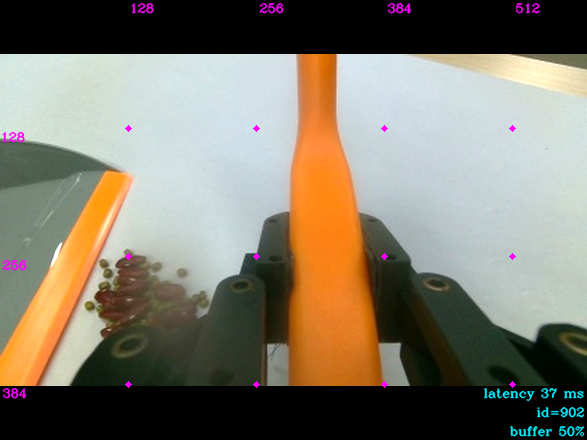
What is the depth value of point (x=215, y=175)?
0.204 m
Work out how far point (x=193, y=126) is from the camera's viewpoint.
0.237 m
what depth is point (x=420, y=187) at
0.193 m
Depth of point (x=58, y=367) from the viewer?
0.135 m
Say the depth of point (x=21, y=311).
0.150 m
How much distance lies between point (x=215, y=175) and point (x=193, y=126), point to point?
0.060 m
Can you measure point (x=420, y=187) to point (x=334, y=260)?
0.134 m
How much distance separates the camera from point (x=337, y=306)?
0.075 m
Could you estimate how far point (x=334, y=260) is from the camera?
0.083 m
